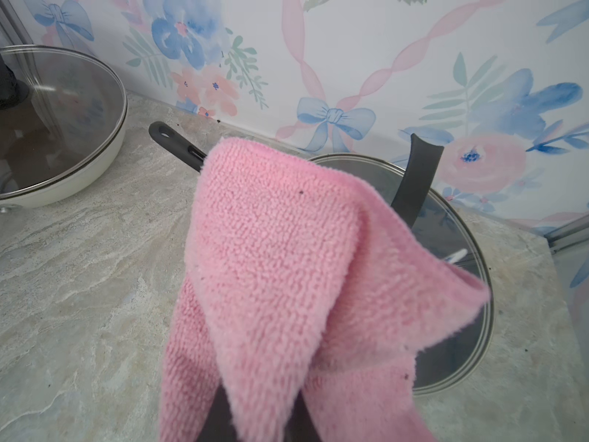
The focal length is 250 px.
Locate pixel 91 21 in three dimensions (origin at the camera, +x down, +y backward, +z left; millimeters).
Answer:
(-357, -427, 388)

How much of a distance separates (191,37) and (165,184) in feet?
0.82

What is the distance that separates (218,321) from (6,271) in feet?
1.43

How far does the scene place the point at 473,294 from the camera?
75 mm

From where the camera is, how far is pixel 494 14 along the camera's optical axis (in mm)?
348

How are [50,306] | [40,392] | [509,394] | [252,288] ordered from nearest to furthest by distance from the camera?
[252,288]
[40,392]
[50,306]
[509,394]

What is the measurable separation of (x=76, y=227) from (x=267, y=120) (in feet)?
1.28

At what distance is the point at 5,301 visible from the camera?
0.913 feet

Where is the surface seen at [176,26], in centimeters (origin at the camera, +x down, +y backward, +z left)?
(-31.9, -41.1, 20.8)

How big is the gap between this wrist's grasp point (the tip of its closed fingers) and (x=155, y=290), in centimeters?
30.8

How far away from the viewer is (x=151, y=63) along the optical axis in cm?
47.1

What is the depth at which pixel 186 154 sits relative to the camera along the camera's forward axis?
326mm

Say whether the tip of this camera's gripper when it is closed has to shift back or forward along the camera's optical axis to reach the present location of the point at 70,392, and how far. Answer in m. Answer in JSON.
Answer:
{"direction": "forward", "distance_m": 0.163}

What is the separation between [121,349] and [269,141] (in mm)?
433

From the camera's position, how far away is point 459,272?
0.08 metres

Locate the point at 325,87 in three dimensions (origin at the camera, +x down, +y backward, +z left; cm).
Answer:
(-22.2, -45.2, -5.3)

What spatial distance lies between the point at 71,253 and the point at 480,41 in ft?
2.10

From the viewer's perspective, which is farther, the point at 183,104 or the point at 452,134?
the point at 183,104

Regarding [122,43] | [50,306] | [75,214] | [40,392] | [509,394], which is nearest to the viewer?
[40,392]

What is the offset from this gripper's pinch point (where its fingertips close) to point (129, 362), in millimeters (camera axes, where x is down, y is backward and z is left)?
(115, -193, 197)

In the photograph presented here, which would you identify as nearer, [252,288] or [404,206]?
[252,288]

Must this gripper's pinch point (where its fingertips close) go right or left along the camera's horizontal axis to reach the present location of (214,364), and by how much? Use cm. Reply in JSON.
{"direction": "left", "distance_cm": 1.7}

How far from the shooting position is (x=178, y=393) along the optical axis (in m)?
0.08

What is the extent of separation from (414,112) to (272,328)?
0.49 m

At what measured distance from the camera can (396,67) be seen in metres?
0.41

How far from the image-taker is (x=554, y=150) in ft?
1.52

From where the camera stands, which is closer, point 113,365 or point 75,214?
point 113,365
